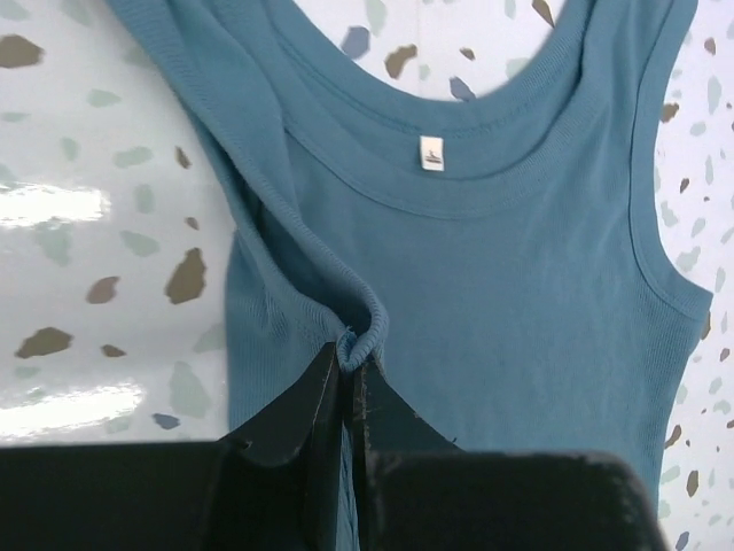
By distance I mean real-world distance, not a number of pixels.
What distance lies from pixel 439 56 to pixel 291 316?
0.14m

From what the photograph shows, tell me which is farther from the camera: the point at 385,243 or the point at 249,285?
the point at 385,243

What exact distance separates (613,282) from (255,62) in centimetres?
23.3

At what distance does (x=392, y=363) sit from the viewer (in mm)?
228

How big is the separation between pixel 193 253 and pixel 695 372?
0.33m

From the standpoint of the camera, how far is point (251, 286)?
0.635ft

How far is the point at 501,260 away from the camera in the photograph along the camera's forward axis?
0.793ft

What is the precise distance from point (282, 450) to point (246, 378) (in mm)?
139

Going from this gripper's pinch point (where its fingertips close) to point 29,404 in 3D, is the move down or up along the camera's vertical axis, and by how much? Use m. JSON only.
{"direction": "down", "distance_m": 0.025}

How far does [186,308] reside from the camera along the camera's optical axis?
0.19 meters

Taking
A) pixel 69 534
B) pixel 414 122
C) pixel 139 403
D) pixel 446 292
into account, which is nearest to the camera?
pixel 69 534

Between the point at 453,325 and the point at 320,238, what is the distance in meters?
0.09

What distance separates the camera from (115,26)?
0.17 m

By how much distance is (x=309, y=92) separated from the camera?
195 millimetres

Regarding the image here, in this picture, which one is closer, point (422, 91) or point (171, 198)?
point (171, 198)

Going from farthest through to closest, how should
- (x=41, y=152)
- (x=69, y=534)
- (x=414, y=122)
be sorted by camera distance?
(x=414, y=122)
(x=41, y=152)
(x=69, y=534)

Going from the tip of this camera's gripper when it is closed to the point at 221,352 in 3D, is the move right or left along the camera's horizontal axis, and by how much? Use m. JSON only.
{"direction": "left", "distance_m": 0.060}

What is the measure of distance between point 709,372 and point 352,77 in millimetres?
314

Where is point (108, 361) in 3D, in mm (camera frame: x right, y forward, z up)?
(-110, 183, -34)

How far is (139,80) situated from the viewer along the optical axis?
17.4 cm

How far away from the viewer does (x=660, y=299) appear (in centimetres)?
28.3

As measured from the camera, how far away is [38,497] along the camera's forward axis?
3.1cm

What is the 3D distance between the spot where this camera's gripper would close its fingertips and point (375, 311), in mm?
25

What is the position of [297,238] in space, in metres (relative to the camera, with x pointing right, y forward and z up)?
(-0.031, 0.180, 0.017)

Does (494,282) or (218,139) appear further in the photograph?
(494,282)

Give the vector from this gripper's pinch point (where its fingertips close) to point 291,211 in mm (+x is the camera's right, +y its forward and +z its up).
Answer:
(-25, 32, 52)

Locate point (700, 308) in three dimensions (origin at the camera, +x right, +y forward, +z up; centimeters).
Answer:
(21.3, 28.9, -1.9)
